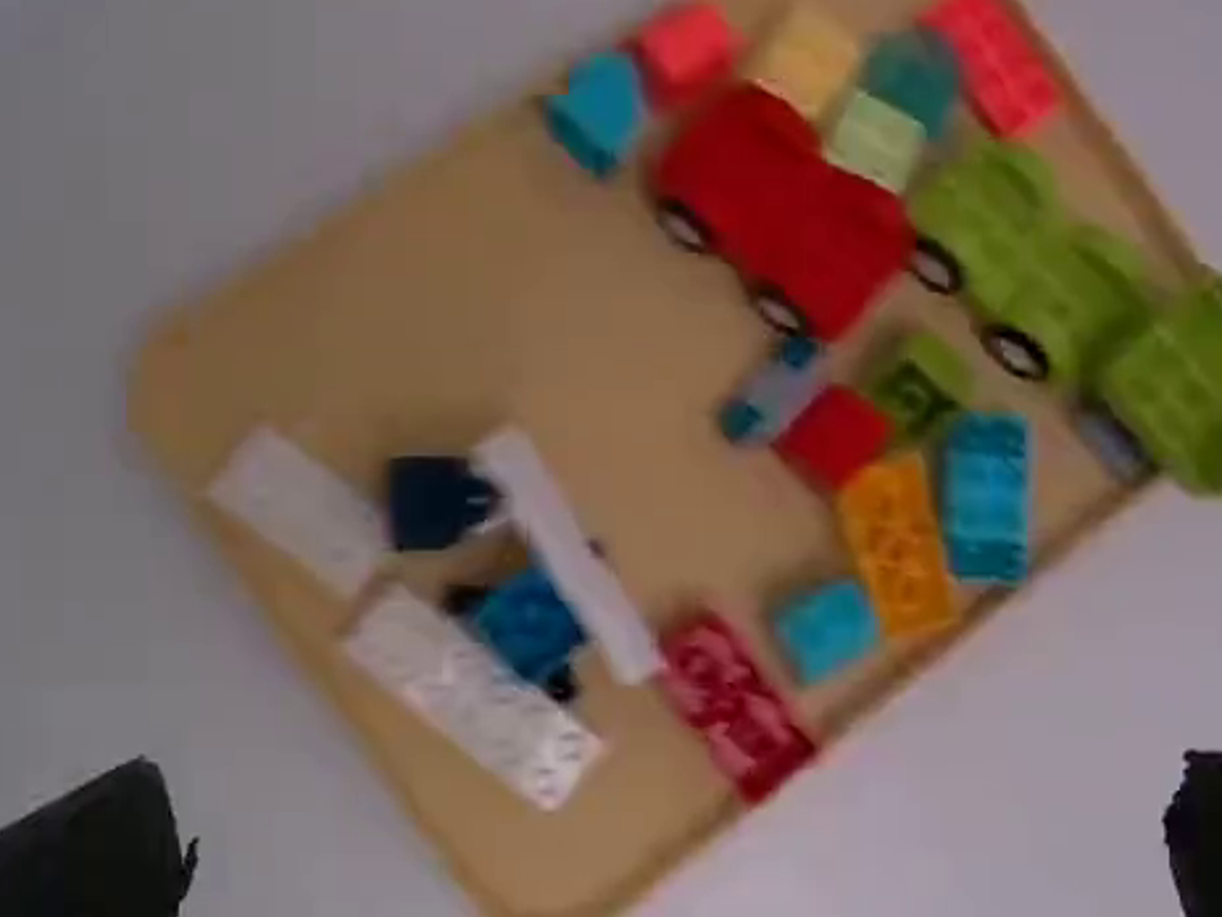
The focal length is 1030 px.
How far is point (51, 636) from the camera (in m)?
0.362
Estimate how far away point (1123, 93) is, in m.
0.443
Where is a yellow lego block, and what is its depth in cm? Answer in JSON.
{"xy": [891, 525], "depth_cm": 38.3}
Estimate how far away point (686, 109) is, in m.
0.410
